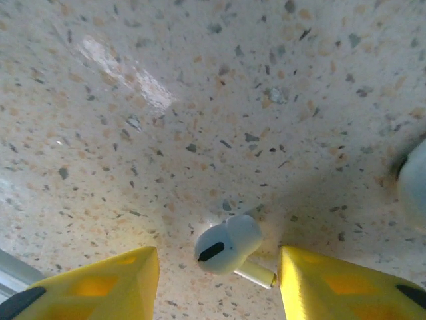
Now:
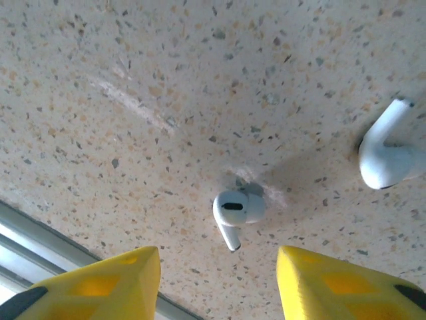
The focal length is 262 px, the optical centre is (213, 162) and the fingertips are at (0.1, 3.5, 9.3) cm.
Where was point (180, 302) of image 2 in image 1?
out of view
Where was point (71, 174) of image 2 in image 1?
[8, 184]
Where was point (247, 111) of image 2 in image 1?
[241, 111]
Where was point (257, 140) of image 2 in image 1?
[254, 152]
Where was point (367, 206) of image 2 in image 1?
[399, 244]
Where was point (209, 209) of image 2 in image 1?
[188, 236]
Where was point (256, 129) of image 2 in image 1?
[253, 137]
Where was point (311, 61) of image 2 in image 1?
[342, 40]
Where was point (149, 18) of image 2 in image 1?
out of view
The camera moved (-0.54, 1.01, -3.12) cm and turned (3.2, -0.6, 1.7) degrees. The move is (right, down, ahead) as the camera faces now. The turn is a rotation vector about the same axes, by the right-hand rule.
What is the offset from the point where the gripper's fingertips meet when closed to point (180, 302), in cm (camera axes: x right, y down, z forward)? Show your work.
Same point in image 1: out of view, so can't triangulate
Estimated depth ≈ 15.7 cm
Right of the camera = (x - centre x) × depth / focal length = (180 - 213) × 15.7 / 262 = -2.0 cm
Down from the camera = (y - centre y) × depth / focal length = (302 - 162) × 15.7 / 262 = 8.4 cm
Offset = (right, down, depth) - fingertips = (-2.0, 8.4, 15.7) - (0.1, 3.5, 9.3) = (-2.1, 4.9, 6.4) cm
Between the fingers? no
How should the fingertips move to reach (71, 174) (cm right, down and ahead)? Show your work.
Same point in image 1: (8, 184)
Lens distortion: small
Without the rotation = (8, 184) rotated by (-3.2, 0.6, -1.7) degrees = (12, 205)
Parallax in x = 12 - 71 = -59 px
Pixels from centre = 12 - 213 = -201 px
Depth = (focal length × move right - pixels from centre × move ahead) / parallax = (262 × (-0.54) - (-201) × (-3.12)) / (-59) = (-141.48 - 627.12) / (-59) = -768.6 / (-59) = 13.0 cm
Right of the camera ≈ -7.2 cm
Down from the camera ≈ 0.6 cm
Offset = (right, down, depth) - fingertips = (-7.2, 0.6, 13.0) - (0.1, 3.5, 9.3) = (-7.3, -2.9, 3.7) cm
Between the fingers? no
